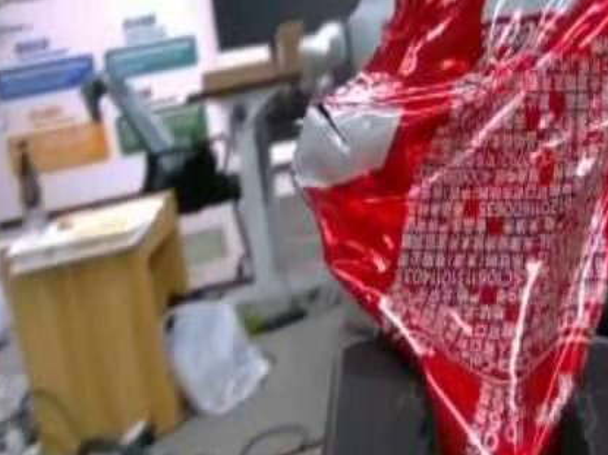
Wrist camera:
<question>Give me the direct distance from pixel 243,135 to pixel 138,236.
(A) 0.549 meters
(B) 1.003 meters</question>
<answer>(B)</answer>
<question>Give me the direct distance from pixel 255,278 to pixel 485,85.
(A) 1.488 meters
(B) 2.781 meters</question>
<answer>(B)</answer>
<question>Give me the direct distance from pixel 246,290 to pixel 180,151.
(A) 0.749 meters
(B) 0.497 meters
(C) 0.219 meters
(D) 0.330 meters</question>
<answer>(B)</answer>
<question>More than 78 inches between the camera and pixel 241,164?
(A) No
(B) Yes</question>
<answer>(B)</answer>
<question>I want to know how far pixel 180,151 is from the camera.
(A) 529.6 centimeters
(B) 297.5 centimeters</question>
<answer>(B)</answer>
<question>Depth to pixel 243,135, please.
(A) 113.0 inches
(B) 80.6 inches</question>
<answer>(A)</answer>
